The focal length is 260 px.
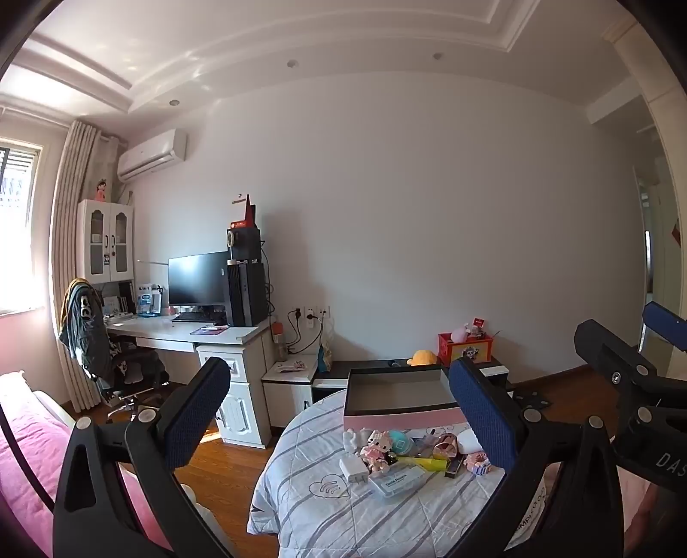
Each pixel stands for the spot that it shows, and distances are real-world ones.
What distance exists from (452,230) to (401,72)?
136.9cm

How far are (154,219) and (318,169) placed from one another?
1513mm

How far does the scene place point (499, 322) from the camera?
163.7 cm

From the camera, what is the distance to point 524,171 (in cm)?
154.3

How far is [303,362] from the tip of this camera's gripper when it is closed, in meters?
1.597

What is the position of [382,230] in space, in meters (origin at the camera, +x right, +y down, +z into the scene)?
(0.299, -0.342, 1.694)

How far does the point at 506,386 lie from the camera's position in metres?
1.285

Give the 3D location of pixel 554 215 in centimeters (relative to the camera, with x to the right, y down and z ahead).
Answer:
(173.3, -53.4, 153.3)

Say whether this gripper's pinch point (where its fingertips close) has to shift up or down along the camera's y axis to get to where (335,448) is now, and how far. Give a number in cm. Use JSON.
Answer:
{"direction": "down", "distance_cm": 30.5}

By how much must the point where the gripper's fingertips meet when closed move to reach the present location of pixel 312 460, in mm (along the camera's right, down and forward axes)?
(-47, 308, 294)

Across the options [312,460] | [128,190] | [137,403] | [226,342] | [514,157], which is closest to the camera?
[312,460]

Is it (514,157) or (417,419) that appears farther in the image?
(514,157)

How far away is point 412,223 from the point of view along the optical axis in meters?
1.671

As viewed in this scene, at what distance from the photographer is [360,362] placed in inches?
67.55

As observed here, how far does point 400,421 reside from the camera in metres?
0.510

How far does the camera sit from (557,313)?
5.147ft

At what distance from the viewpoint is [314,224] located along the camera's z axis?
1737 millimetres

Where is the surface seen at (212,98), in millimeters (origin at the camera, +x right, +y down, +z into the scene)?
(-1090, -1609, 1713)

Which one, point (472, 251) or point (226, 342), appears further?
point (472, 251)

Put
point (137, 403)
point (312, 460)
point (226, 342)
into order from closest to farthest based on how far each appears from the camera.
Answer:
1. point (312, 460)
2. point (226, 342)
3. point (137, 403)

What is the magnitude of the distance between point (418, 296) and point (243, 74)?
211.6cm

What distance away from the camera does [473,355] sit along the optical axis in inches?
57.60

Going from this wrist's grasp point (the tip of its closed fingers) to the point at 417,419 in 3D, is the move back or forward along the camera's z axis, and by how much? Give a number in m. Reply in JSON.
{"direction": "forward", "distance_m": 0.375}

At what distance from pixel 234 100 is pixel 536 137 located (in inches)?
102.21

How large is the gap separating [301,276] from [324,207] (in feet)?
1.601

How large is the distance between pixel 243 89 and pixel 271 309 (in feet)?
6.056

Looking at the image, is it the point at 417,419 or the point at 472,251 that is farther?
the point at 472,251
